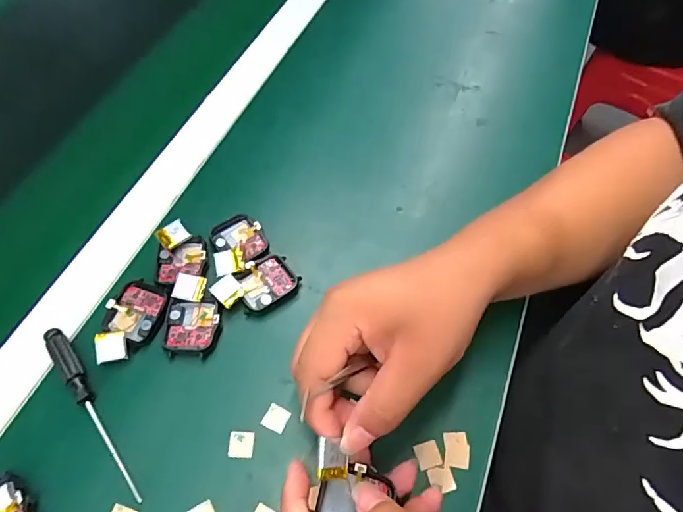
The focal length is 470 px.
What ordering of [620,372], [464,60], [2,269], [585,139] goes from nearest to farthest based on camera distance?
1. [620,372]
2. [2,269]
3. [464,60]
4. [585,139]

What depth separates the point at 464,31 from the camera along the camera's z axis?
53.7cm

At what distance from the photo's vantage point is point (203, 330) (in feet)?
1.09

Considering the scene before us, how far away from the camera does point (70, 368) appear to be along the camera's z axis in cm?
31.2

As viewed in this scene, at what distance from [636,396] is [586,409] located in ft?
0.10

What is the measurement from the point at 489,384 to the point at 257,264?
0.19 metres

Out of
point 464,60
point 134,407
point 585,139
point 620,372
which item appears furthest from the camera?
point 585,139

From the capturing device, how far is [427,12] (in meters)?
0.56

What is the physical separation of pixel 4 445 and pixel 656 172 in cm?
45.5

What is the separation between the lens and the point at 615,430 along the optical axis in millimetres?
242

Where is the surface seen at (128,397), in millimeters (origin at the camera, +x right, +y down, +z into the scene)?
(-143, 95, 312)

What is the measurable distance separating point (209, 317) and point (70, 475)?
12.7 cm

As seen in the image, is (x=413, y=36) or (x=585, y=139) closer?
(x=413, y=36)

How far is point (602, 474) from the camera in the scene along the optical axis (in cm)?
24.2

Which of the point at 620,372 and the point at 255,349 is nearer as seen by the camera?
the point at 620,372

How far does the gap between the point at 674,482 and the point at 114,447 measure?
30.8 cm

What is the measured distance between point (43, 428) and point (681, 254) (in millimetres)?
380

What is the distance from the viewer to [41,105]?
628 millimetres

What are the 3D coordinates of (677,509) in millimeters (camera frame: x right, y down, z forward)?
(148, 112, 205)

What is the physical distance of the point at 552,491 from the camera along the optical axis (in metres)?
0.27

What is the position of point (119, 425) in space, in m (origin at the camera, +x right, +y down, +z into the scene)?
(-0.145, 0.111, 0.304)

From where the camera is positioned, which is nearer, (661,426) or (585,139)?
(661,426)

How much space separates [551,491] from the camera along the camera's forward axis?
0.27 meters
